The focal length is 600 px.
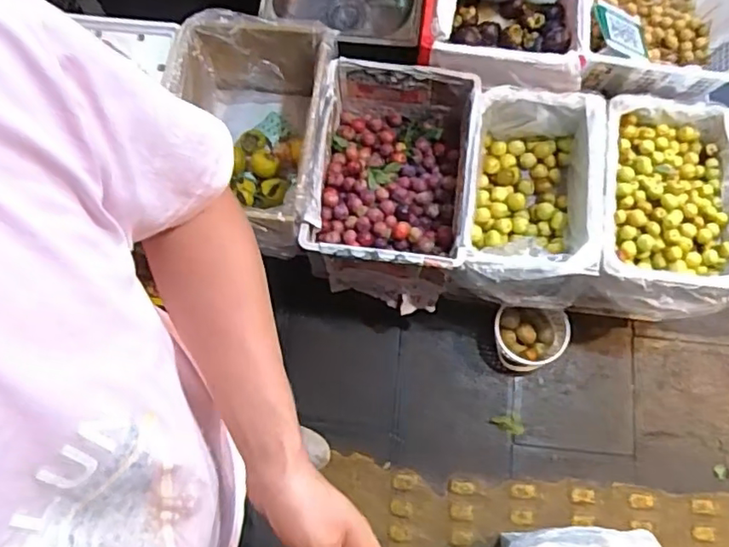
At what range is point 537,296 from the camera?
136.5 cm

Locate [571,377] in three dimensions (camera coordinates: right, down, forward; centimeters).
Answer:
(54.7, 27.6, 158.9)

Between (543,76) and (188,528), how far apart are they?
1.235 metres

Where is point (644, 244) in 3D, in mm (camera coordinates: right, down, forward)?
(601, -61, 1288)

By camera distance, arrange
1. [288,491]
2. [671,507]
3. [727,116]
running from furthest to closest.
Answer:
1. [671,507]
2. [727,116]
3. [288,491]

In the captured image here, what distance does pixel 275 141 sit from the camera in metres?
1.566

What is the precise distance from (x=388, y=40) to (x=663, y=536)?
1.422 m

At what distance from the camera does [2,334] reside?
0.805 feet

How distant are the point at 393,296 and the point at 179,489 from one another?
1057 mm

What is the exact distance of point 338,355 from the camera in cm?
161.0

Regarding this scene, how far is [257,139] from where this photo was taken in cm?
156.1

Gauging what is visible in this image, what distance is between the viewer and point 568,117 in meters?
1.423

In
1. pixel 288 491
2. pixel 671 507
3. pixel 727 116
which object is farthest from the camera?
pixel 671 507

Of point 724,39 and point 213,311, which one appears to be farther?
point 724,39

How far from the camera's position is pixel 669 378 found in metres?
1.577

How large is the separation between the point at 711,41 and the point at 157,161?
4.776 feet

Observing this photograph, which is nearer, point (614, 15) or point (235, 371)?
point (235, 371)

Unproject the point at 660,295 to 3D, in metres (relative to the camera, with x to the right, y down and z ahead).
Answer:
(0.641, 0.047, 1.298)

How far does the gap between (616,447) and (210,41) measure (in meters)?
1.417

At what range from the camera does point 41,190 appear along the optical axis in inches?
10.52

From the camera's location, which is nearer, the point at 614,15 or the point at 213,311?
the point at 213,311

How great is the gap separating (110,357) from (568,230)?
1.322 metres

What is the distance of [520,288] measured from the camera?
1332 mm
